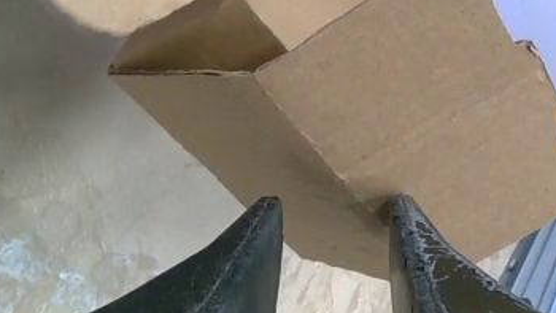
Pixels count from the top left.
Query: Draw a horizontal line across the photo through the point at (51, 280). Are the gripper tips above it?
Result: Yes.
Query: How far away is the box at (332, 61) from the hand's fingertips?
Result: 38 mm.
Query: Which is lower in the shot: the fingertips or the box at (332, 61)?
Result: The fingertips.
